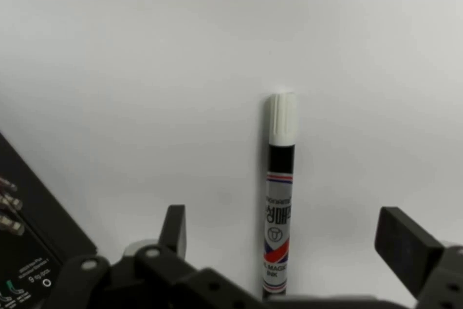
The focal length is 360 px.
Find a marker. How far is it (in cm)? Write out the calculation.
Pixel: (278, 204)
Edge pixels: (266, 194), (291, 196)
Apparent size = sqrt((291 - 266)**2 + (196 - 194)**2) = 25 px
Actual size ~ 1.4 cm
Distance = focal length * actual size / apparent size = 360 * 1.4 / 25 = 20.2 cm
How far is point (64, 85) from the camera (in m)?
0.211
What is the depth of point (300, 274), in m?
0.241
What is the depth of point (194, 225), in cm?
23.5
